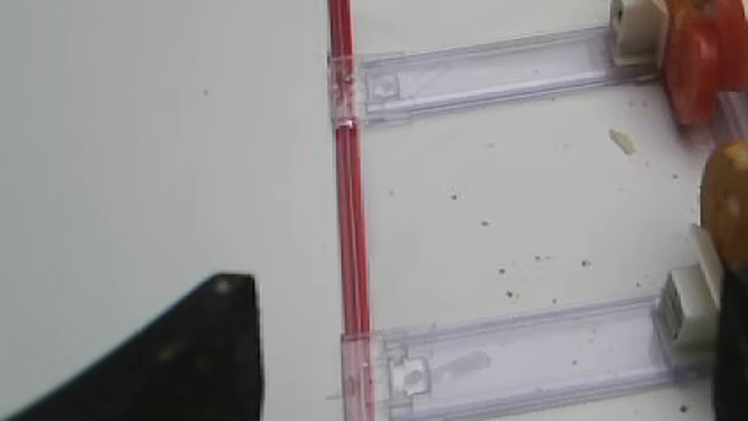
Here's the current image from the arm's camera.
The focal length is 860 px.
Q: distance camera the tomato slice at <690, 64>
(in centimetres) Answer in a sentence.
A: The z-distance from the camera to the tomato slice at <690, 64> is 35 cm.
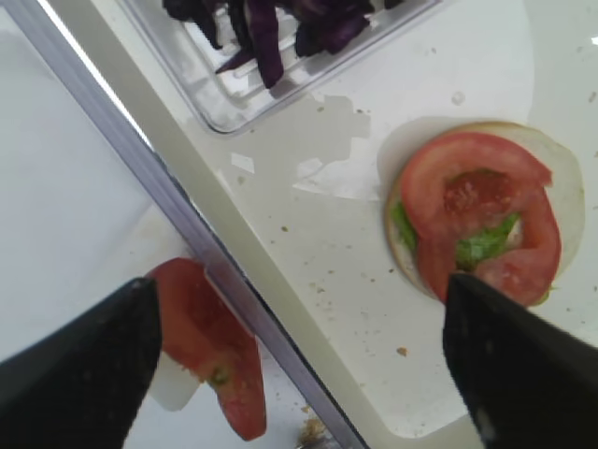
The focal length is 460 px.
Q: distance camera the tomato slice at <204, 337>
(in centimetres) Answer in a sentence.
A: The z-distance from the camera to the tomato slice at <204, 337> is 19 cm.
